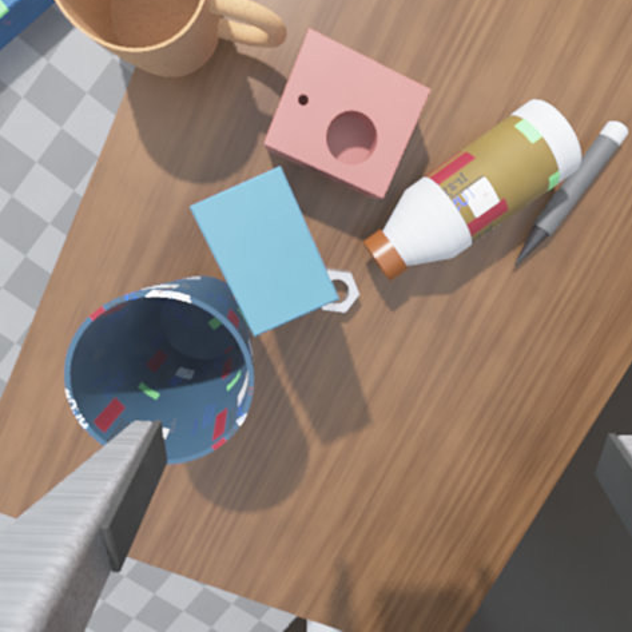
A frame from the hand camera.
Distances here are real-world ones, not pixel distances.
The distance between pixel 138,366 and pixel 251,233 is 14.1 centimetres.
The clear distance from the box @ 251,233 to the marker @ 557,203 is 13.1 centimetres.
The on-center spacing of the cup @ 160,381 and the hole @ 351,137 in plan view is 14.5 centimetres.
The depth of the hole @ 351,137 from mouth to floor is 2.3 centimetres.
